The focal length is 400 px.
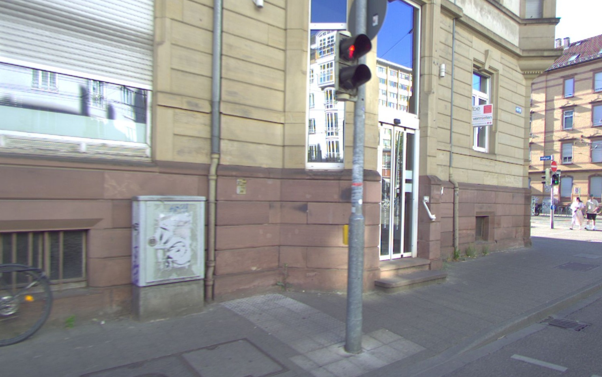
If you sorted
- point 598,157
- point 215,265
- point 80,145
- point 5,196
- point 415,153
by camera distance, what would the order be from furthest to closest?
point 598,157, point 415,153, point 215,265, point 80,145, point 5,196

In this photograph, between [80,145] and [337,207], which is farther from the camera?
[337,207]

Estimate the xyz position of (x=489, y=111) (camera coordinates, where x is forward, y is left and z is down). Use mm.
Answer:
(9837, -4695, -1846)

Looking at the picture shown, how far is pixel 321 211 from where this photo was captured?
595cm

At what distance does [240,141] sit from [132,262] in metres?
2.05

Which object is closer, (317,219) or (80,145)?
(80,145)

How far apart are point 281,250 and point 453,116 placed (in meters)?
5.48

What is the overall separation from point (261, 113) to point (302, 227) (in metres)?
1.70

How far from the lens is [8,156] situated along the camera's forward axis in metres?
4.32

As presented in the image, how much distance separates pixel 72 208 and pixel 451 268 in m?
6.57

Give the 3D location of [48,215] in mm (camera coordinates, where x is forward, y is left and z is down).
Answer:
(4310, 2609, 269)

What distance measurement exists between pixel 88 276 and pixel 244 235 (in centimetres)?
191

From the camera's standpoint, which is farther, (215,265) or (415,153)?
(415,153)

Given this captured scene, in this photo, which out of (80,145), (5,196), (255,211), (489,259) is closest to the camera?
(5,196)

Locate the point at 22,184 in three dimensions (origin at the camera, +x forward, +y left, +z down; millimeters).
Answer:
(4169, 2766, -36)

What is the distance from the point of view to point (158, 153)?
5093 millimetres

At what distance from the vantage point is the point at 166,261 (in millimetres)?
4651

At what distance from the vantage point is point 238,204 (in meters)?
5.57

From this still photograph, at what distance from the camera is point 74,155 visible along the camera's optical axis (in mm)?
4719

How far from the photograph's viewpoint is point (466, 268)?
25.8 ft

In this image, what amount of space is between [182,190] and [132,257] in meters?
0.98

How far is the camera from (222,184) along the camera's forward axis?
5.42 metres

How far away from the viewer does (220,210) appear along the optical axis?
5.40m
